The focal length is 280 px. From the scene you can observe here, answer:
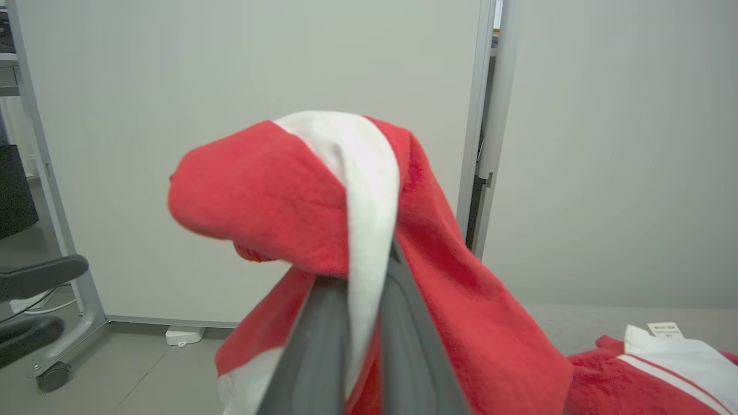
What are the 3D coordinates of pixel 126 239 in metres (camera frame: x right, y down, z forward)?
(-0.594, 0.083, 0.686)

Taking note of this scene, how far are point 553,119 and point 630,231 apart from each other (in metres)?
0.344

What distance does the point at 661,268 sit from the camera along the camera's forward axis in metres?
0.669

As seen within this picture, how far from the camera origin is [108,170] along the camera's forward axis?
24.82 inches

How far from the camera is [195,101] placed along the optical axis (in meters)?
0.579

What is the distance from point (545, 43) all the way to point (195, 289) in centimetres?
96.5

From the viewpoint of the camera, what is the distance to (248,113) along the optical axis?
0.584 metres

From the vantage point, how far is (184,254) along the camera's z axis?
69.4 cm

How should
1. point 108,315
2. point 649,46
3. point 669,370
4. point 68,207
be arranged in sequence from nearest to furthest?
point 669,370, point 649,46, point 68,207, point 108,315

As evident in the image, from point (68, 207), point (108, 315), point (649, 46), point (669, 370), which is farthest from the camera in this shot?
point (108, 315)

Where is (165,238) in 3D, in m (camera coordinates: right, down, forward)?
(-0.491, 0.080, 0.682)

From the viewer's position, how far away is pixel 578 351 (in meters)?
0.323

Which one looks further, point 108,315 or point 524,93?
point 108,315

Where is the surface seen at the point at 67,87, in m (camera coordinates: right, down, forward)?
(-0.642, -0.257, 0.573)

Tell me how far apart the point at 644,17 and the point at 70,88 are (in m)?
1.169

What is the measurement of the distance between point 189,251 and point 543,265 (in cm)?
86.8

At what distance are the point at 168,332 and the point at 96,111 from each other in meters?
0.592

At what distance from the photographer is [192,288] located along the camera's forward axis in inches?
28.57

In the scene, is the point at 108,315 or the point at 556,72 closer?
the point at 556,72

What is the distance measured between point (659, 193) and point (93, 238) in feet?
4.454

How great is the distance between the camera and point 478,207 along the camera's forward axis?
0.647 meters

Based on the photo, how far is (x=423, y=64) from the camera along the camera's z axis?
54.6cm
